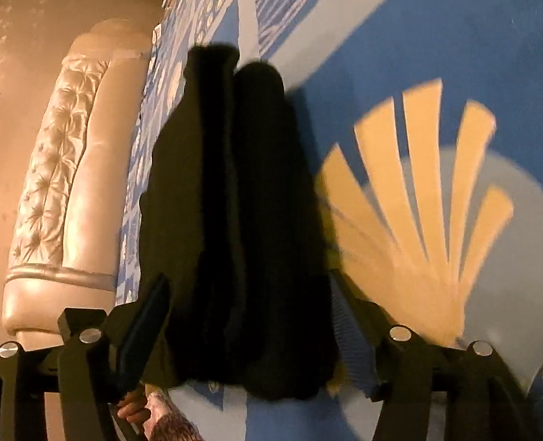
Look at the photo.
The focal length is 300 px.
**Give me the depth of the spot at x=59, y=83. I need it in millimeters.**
It's about 1302 millimeters away.

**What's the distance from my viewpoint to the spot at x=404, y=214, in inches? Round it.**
Depth: 4 inches.

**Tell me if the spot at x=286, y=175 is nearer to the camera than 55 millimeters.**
No.

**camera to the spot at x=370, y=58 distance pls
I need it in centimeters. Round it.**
Around 12 centimeters.

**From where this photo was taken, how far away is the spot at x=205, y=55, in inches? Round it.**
5 inches.

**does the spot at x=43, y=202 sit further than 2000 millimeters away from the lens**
No.

